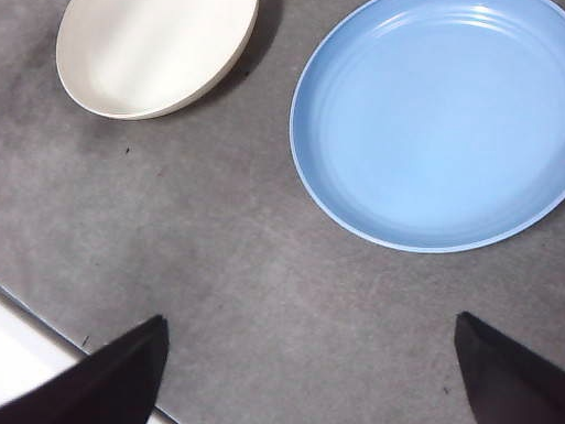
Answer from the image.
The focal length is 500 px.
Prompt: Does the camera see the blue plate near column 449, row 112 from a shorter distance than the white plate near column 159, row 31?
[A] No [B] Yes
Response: B

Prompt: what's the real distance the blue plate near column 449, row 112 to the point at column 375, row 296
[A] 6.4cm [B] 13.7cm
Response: B

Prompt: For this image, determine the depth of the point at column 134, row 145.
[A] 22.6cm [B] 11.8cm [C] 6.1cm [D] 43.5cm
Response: D

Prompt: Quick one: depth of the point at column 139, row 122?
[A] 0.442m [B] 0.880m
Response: A

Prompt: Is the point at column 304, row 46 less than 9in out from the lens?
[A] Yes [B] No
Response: B

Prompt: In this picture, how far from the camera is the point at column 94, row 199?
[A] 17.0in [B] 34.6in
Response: A

